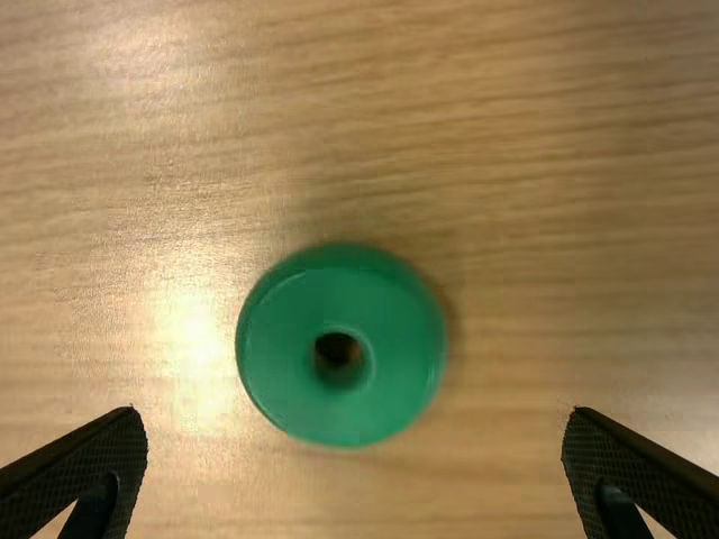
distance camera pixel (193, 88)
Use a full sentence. Relative to the camera, pixel (193, 88) sits at a depth of 12 centimeters.
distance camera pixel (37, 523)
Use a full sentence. Relative to the camera, pixel (37, 523) sits at a depth of 6 centimeters.
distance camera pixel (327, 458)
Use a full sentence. Relative to the camera, pixel (327, 458) sits at a depth of 14 centimeters.
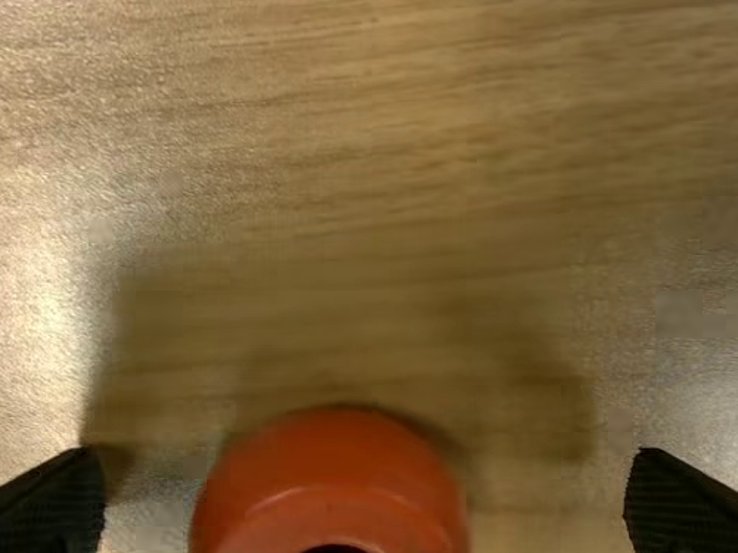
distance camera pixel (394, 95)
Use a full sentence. Relative to the camera, pixel (394, 95) sits at a depth of 8 centimeters.
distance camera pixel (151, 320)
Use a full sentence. Relative to the camera, pixel (151, 320) sits at a depth of 9 centimeters.
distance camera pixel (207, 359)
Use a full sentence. Relative to the camera, pixel (207, 359) sits at a depth of 9 centimeters.
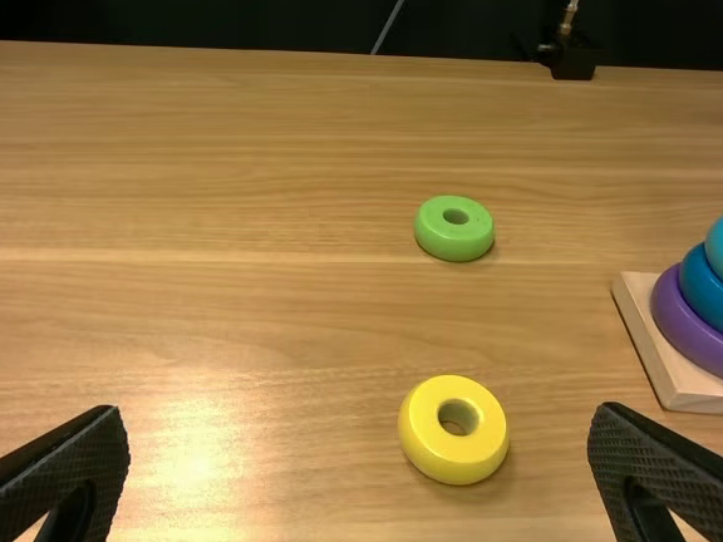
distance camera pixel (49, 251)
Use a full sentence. Relative to the camera, pixel (49, 251) sits at a depth of 30 centimeters.
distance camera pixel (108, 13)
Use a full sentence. Relative to the camera, pixel (108, 13) sits at a depth of 56 centimeters.
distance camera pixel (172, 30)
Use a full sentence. Relative to the camera, pixel (172, 30) sits at a depth of 58 centimeters.
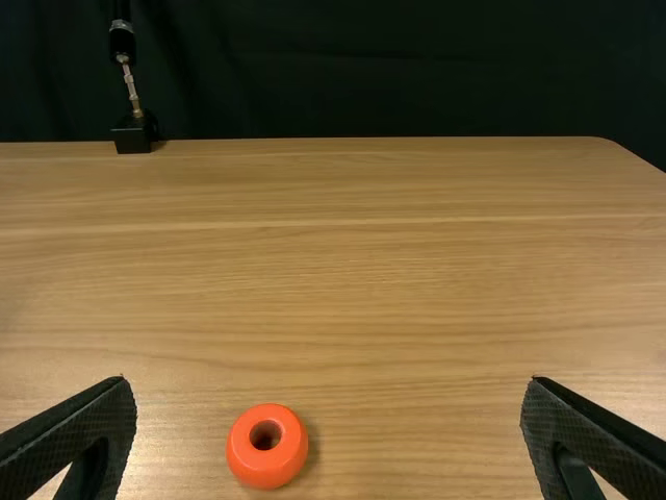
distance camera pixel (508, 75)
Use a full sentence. Relative to the camera, pixel (508, 75) sits at a depth of 64 centimeters.
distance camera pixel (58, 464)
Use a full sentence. Relative to the camera, pixel (58, 464) sits at a depth of 7 centimeters.
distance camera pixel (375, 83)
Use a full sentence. Relative to the camera, pixel (375, 83) sits at a depth of 66 centimeters.
